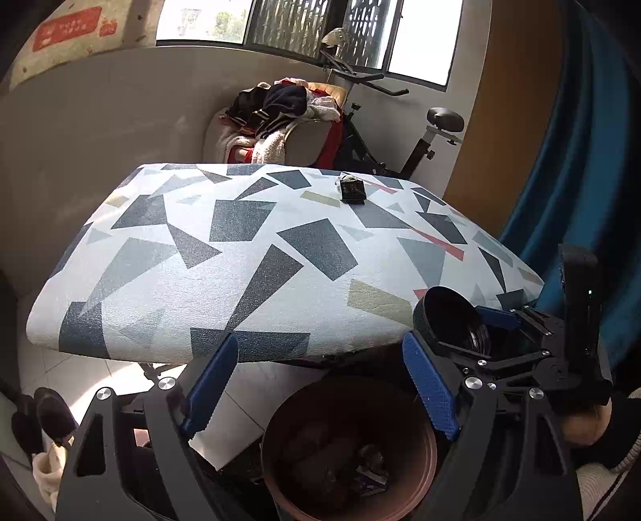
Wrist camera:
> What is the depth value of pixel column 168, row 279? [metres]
About 0.257 m.
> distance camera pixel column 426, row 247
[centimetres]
Estimated at 42.8 cm.
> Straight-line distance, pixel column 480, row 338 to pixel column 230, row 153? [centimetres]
Best guess: 116.6 cm.
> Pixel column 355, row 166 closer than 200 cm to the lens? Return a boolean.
True
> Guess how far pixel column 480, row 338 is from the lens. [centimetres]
21.6 cm, roughly.
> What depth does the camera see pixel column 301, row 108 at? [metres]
Pixel column 301, row 108 sits about 0.865 m away.
